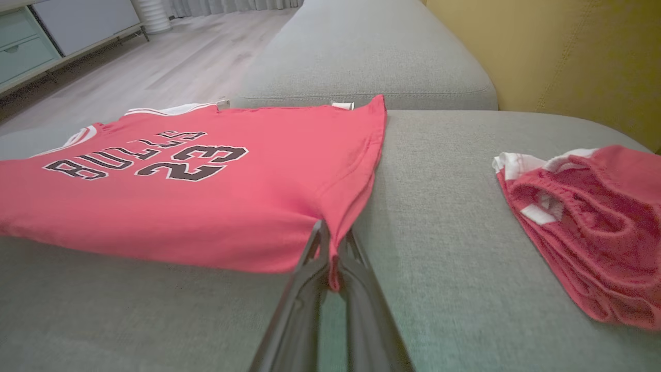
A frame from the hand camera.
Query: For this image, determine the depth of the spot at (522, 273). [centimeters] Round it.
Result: It's about 17 centimeters away.
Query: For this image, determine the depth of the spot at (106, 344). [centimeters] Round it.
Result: It's about 15 centimeters away.
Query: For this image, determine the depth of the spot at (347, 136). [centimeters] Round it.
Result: It's about 27 centimeters away.
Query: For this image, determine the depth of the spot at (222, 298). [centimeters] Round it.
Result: It's about 17 centimeters away.
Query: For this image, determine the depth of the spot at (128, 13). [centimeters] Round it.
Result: It's about 214 centimeters away.
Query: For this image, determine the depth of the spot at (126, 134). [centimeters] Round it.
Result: It's about 31 centimeters away.
